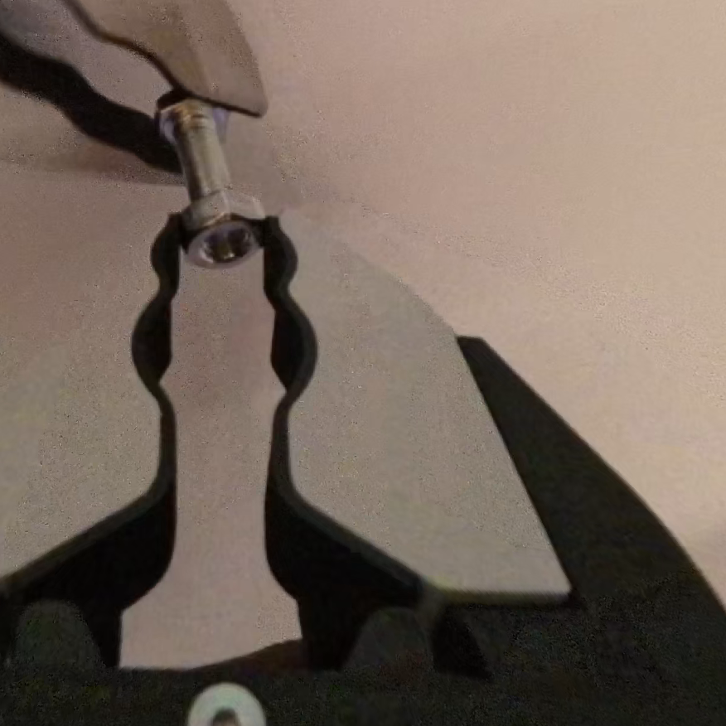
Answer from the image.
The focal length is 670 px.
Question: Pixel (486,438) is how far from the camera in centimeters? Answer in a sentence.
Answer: Pixel (486,438) sits about 8.3cm away.

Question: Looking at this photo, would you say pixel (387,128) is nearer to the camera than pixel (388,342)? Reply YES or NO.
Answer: NO

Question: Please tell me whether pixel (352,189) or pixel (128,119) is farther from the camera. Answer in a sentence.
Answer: I'd go with pixel (352,189).

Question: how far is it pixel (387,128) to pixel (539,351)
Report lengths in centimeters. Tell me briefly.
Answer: 9.1cm

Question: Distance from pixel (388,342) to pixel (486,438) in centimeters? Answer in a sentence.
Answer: The distance is about 1.8cm.

